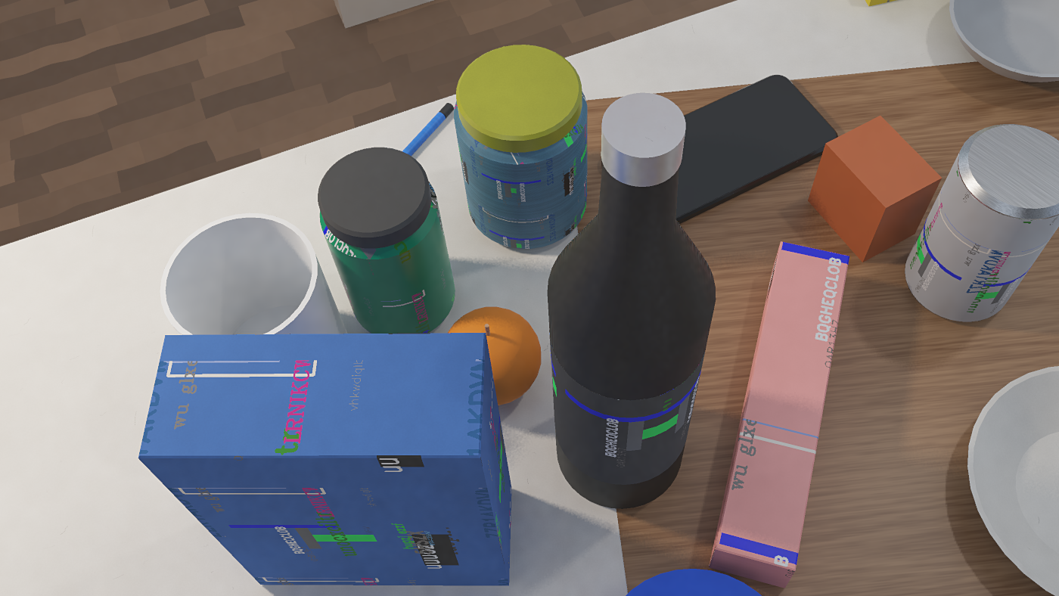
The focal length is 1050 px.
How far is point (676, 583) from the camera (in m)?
0.568
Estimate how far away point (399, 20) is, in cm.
210.2
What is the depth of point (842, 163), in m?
0.661
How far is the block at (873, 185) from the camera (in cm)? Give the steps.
Actual size ≈ 7.3 cm
Edges: (829, 225), (913, 150)
Apparent size = √((913 - 829)² + (225 - 150)²) = 113 px
Distance = focal length × actual size / apparent size = 1050 × 7.3 / 113 = 67.8 cm
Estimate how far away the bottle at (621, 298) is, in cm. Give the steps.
Actual size ≈ 7.4 cm
Edges: (547, 283), (712, 317)
Apparent size = √((712 - 547)² + (317 - 283)²) = 168 px
Distance = focal length × actual size / apparent size = 1050 × 7.4 / 168 = 46.2 cm
